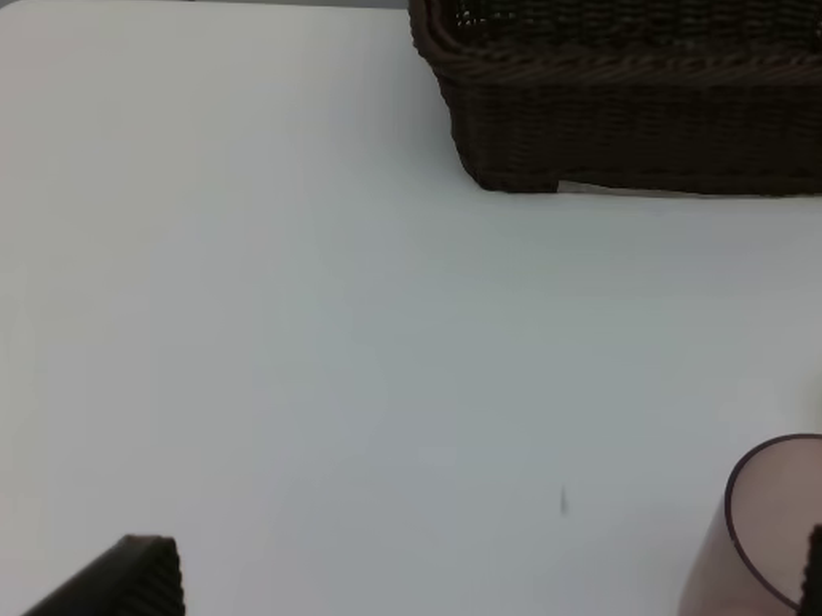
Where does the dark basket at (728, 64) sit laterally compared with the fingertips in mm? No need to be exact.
Should be 125 millimetres right.
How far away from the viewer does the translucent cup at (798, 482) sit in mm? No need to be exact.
Estimated at 337 millimetres.
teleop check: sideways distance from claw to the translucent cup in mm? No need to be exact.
It comes to 113 millimetres right.
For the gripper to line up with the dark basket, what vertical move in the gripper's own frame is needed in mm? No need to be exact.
7 millimetres up relative to the gripper axis.
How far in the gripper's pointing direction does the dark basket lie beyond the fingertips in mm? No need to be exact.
Around 378 millimetres to go.
